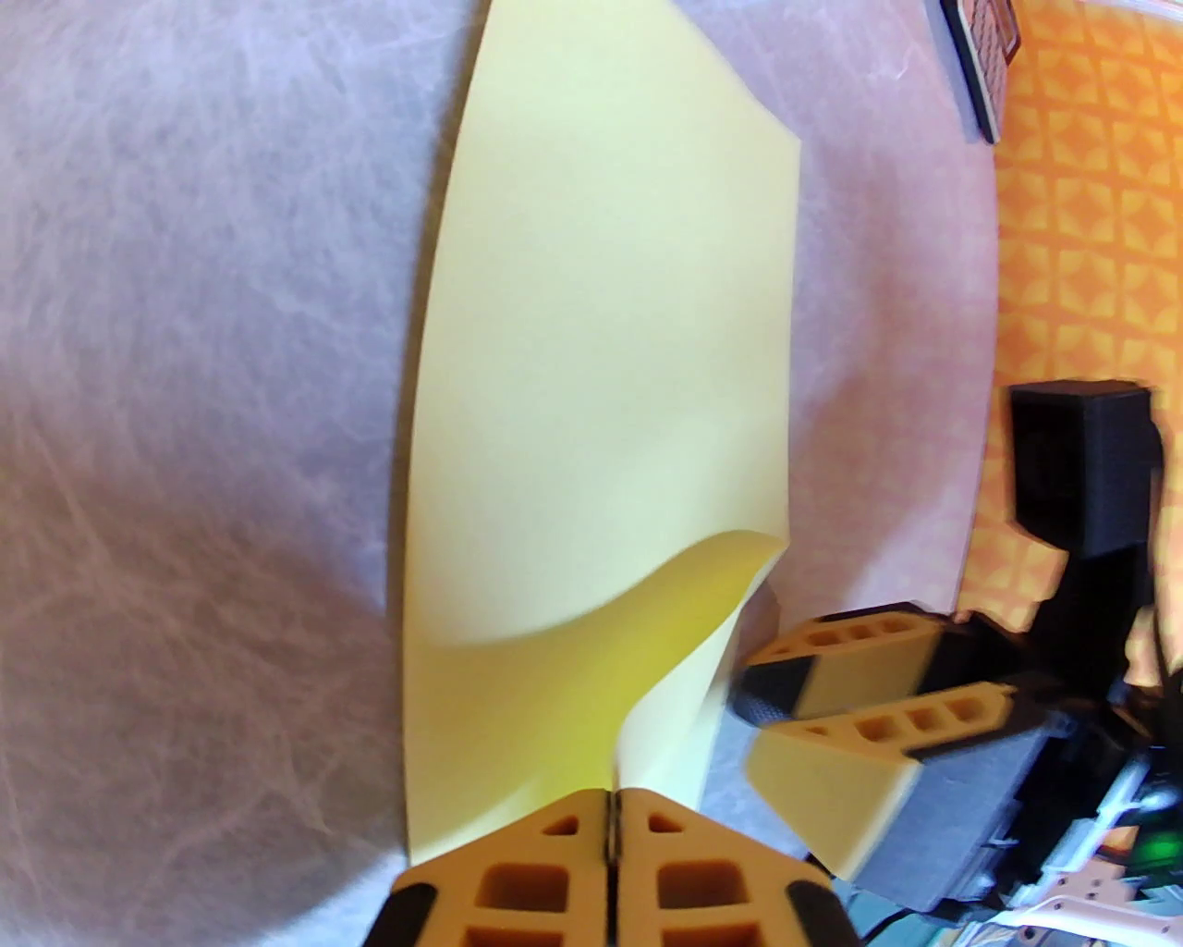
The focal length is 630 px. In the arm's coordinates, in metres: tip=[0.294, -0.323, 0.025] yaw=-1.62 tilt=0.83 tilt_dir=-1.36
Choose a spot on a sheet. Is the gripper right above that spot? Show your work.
Sheet: at (602, 322)
Going straight down, the gripper lands at: (505, 747)
Offset right in the picture ≈ 0.023 m
Offset up in the picture ≈ 0.069 m
Picture right, in the arm's axes = (cos(yaw), sin(yaw)) = (cos(-1.62), sin(-1.62)) = (-0.049, -0.999)
Picture up, in the arm's axes = (-sin(yaw), cos(yaw)) = (0.999, -0.049)
Move = offset right × picture right + offset up × picture up = 0.023 × (-0.049, -0.999) + 0.069 × (0.999, -0.049) = (0.068, -0.026) m
Target = tip + move = (0.294, -0.323) + (0.068, -0.026) = (0.362, -0.349) m
Distance to move = √(0.068² + (-0.026)²) = 0.073 m
Lined up (within 0.02 m)? 0.073 ≥ 0.02, so no
